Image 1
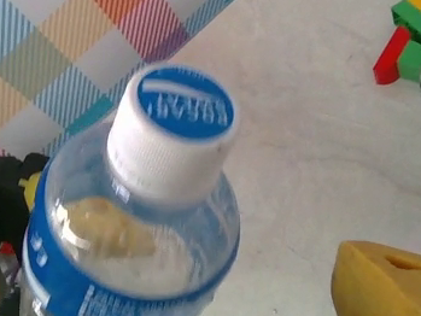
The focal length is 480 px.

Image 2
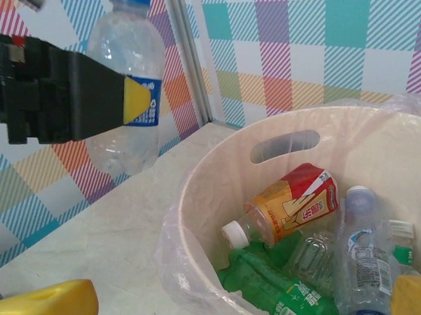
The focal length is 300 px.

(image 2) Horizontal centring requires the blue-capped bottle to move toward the left.
